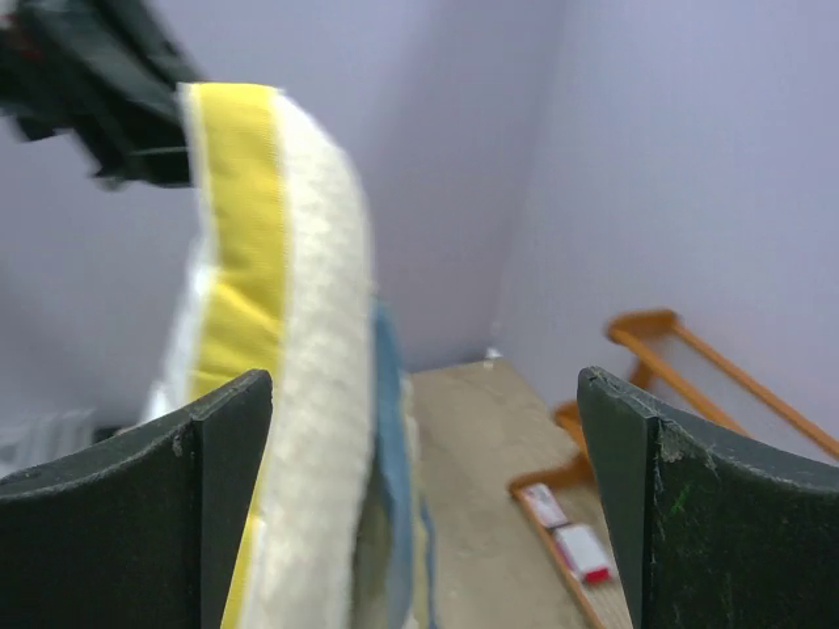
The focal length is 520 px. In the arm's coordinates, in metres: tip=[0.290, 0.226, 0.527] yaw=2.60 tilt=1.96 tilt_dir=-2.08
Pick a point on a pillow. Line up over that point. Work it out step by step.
Pillow: pixel (262, 262)
Spot straight below the gripper: below the image
Error right in the image ≈ -0.070 m
Error up in the image ≈ 0.084 m
Image right, in the arm's axes = (cos(yaw), sin(yaw)) = (cos(2.60), sin(2.60)) = (-0.857, 0.516)
Image up, in the arm's axes = (-sin(yaw), cos(yaw)) = (-0.516, -0.857)
Move = error right * image right + error up * image up = -0.070 * (-0.857, 0.516) + 0.084 * (-0.516, -0.857) = (0.017, -0.108) m
Target = tip + move = (0.290, 0.226) + (0.017, -0.108) = (0.307, 0.118) m
Length of the move = sqrt(0.017^2 + (-0.108)^2) = 0.109 m
Lined up to begin with (within 0.02 m)? 0.109 >= 0.02, so no
